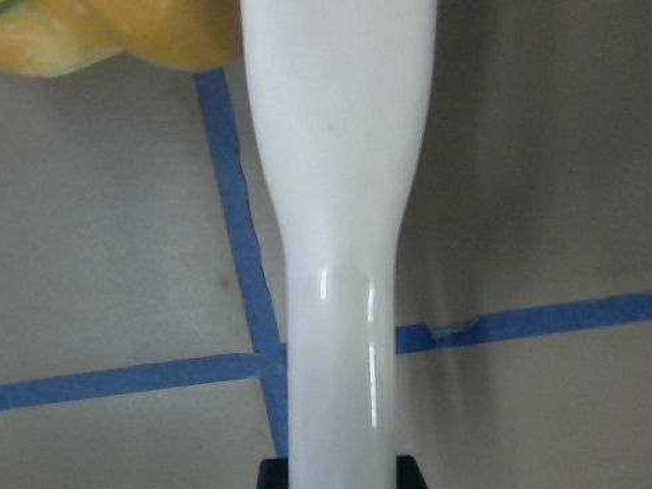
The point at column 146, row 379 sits 21.6 cm from the camera.
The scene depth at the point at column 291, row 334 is 12.9 cm.
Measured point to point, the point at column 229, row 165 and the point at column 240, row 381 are 7.5 cm apart.
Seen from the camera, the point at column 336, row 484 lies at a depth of 12.2 cm.
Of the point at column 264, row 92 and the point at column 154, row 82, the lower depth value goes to the point at column 264, row 92.
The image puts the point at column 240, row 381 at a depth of 21.5 cm.
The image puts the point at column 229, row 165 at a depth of 19.7 cm.
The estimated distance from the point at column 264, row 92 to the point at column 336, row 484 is 7.8 cm.
